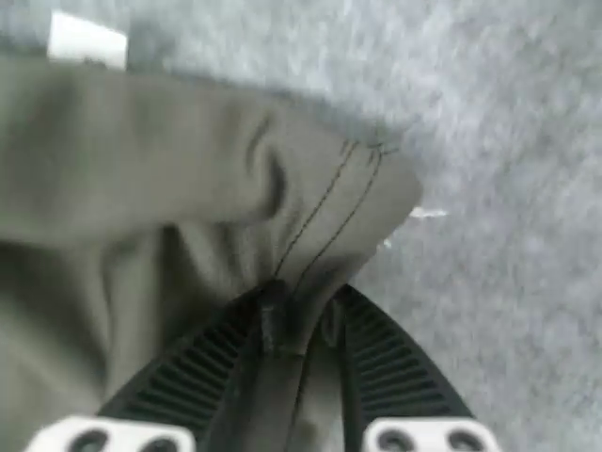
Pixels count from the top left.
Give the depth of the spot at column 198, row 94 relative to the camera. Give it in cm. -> about 10.3 cm
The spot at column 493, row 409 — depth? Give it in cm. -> about 14.0 cm
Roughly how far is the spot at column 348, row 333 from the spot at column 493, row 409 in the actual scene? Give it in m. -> about 0.070 m
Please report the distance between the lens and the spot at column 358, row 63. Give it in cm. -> about 10.6 cm
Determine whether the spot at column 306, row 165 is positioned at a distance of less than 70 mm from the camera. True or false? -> false
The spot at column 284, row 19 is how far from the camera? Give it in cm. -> about 10.2 cm
